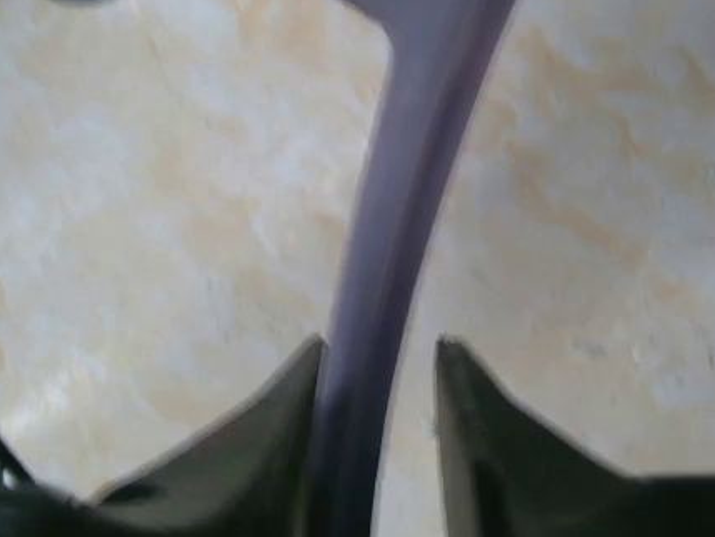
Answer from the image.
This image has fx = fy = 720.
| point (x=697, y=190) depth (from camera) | 8.6 in |
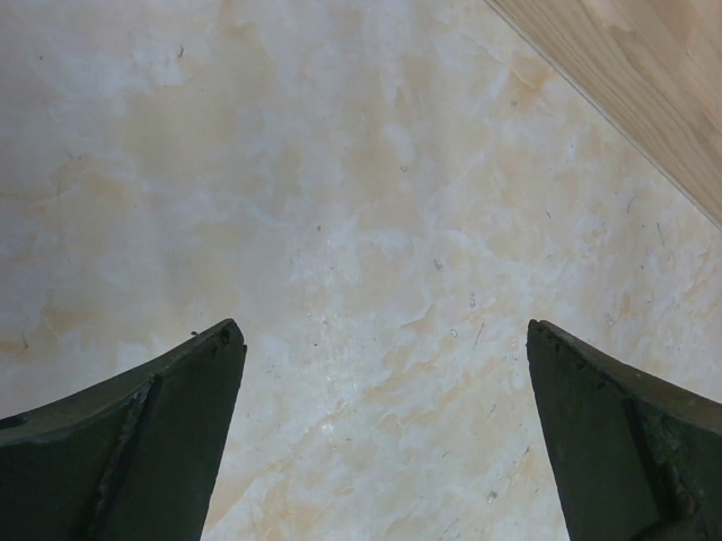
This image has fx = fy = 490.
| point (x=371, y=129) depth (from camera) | 10.6 in |
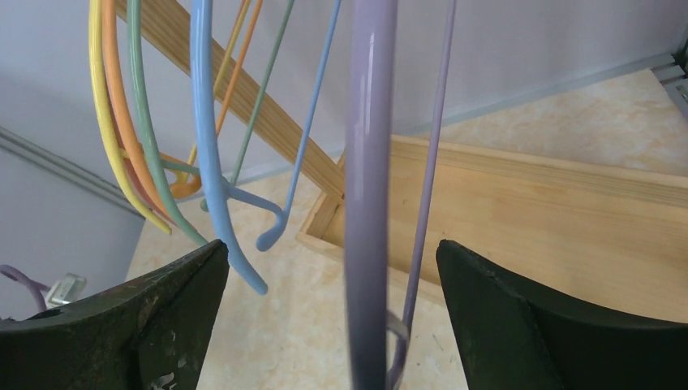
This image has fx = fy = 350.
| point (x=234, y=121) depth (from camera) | 27.4 in |
